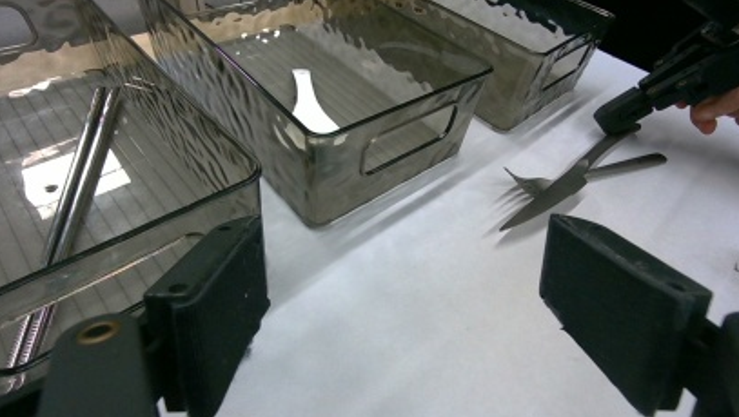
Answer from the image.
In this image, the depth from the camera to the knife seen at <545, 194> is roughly 0.293 m.
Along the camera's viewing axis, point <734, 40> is 0.288 m out.
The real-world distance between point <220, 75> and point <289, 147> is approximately 0.081 m.
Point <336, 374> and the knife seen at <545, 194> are 0.200 m apart.
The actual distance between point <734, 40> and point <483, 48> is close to 0.179 m.
